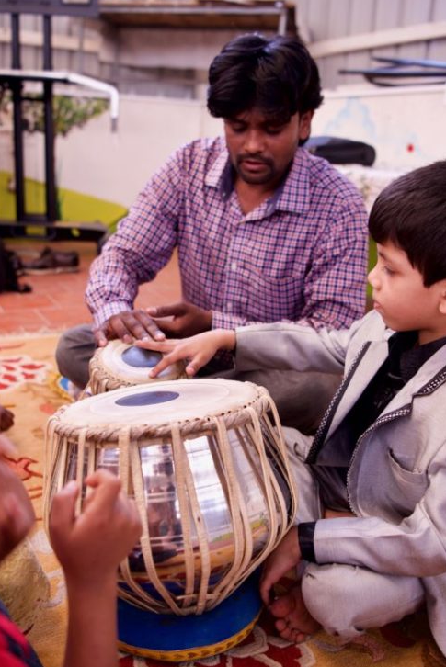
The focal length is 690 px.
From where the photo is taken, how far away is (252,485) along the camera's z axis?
110cm

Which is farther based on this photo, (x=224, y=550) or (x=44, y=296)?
(x=44, y=296)

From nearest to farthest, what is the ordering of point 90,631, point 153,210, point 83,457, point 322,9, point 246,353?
point 90,631 < point 83,457 < point 246,353 < point 153,210 < point 322,9

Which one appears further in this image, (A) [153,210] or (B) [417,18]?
(B) [417,18]

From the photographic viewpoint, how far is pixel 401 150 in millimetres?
3453

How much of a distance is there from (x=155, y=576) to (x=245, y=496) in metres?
0.18

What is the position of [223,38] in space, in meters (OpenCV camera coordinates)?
(0.01, -2.37, 5.61)

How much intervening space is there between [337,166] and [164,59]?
3282mm

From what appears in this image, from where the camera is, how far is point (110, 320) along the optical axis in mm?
1617

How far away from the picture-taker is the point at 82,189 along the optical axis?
5.77m

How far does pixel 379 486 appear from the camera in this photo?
1285mm

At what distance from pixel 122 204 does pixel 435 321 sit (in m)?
4.69

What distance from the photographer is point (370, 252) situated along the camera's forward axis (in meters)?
3.18

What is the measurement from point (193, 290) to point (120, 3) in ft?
13.8

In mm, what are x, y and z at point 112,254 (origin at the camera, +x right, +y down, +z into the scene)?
(-318, -229, 2014)

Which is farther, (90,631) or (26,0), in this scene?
(26,0)

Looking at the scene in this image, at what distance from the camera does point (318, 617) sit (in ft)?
3.89

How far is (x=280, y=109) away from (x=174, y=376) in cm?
76

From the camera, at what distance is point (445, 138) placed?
3172 millimetres

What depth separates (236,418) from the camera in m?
1.07

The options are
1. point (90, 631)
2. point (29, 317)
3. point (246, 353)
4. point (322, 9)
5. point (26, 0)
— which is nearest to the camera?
point (90, 631)

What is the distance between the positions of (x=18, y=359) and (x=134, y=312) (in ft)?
4.19

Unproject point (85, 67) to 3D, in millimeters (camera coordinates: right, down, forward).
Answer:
(-1257, -2444, 6455)
